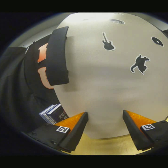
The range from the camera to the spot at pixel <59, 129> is 7.9 cm.
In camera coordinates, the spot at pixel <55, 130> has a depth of 7.6 cm.
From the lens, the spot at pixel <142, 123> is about 7.1 cm away.
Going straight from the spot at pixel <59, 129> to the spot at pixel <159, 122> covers 13.5 cm.
